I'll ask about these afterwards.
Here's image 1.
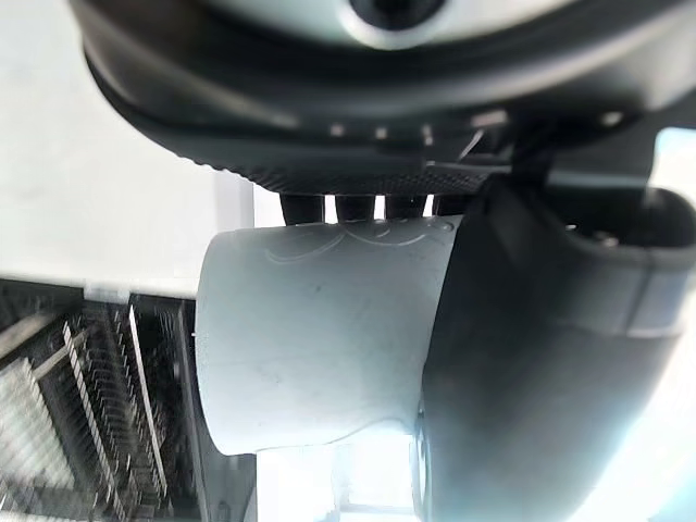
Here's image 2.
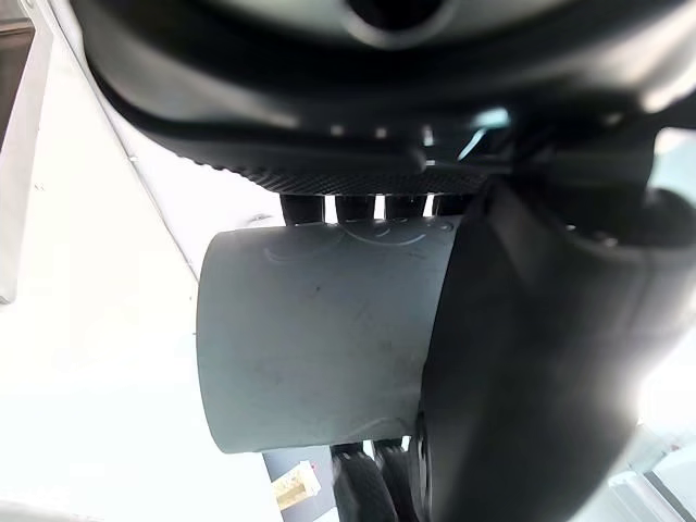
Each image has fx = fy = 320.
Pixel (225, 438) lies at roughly 0.09m from the camera.
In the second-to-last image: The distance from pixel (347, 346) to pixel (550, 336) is 0.05m.
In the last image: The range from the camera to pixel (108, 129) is 0.47m.
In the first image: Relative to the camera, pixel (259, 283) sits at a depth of 0.08m.
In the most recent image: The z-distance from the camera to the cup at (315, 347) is 0.08m.
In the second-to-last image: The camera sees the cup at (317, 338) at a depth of 0.08m.
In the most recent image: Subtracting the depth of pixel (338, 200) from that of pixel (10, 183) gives 0.10m.
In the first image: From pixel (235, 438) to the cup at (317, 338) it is 0.03m.
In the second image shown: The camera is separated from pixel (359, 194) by 0.08m.
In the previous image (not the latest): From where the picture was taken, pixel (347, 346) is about 0.08m away.
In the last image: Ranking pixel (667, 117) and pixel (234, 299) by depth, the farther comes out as pixel (234, 299).
